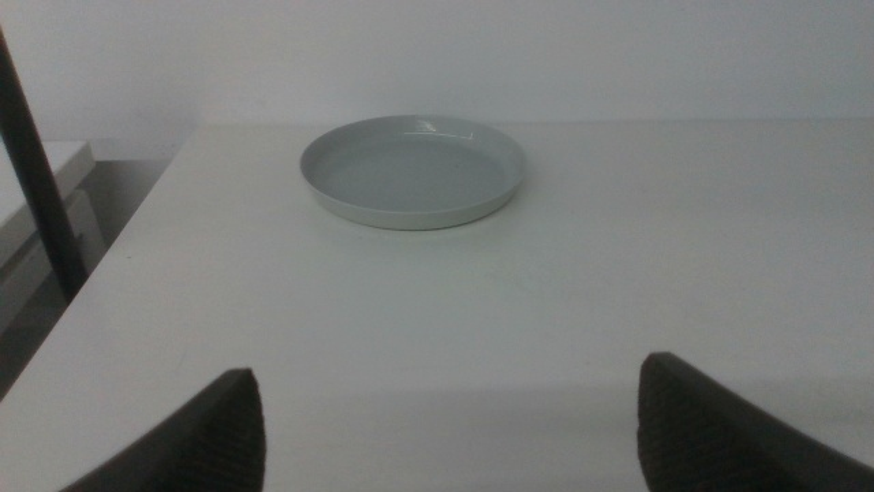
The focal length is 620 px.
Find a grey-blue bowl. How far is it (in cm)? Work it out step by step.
Pixel: (413, 168)
Edges: (299, 172), (529, 172)
Size in pixels = 529 - 299 = 230 px
Physical size: about 18.1 cm
Depth = focal length * physical size / size in pixels = 620 * 18.1 / 230 = 48.8 cm
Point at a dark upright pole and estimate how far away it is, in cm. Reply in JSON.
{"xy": [34, 179], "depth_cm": 37.2}
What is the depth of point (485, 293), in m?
0.383
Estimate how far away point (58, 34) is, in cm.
54.7
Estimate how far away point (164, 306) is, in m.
0.369
